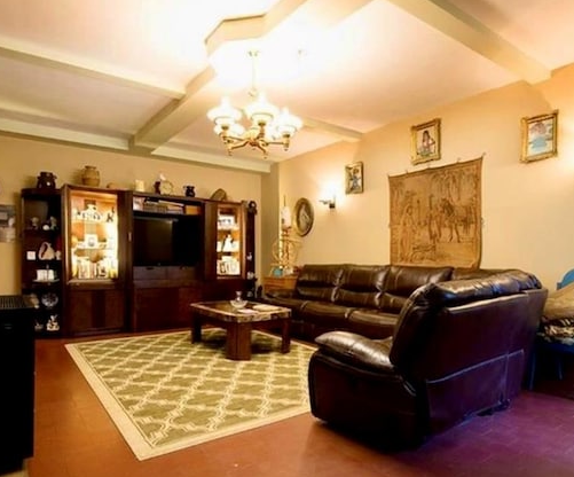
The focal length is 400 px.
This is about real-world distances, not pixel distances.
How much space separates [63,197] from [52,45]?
2423 mm

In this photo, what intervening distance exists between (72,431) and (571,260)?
4241 mm

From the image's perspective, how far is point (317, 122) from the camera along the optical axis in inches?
209

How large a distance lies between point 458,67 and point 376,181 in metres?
1.97

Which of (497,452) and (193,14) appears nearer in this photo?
(497,452)

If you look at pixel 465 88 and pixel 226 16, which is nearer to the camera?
pixel 226 16

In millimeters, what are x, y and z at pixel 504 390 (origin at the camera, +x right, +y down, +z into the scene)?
(1495, 1043, 2666)

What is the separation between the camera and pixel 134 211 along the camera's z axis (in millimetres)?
5987

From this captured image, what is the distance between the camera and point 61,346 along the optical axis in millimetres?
4839

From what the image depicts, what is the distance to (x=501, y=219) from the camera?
13.7ft

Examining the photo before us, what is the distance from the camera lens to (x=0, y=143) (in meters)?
5.55

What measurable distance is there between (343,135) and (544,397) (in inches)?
155

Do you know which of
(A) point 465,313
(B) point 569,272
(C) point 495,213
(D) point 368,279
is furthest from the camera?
(D) point 368,279

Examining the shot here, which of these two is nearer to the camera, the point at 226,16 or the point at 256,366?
the point at 226,16

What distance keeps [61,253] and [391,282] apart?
14.2 feet

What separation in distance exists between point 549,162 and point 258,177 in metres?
5.08

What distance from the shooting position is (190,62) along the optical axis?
12.3 feet

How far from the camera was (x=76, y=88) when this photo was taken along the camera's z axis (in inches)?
173

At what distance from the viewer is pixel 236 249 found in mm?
6993

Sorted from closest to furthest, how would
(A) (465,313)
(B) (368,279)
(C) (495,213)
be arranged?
(A) (465,313), (C) (495,213), (B) (368,279)

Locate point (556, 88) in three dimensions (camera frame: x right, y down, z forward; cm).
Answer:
(251, -139, 378)

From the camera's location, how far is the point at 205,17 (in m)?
3.06

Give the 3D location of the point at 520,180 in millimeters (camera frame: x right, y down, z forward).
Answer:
(2347, -575, 4024)
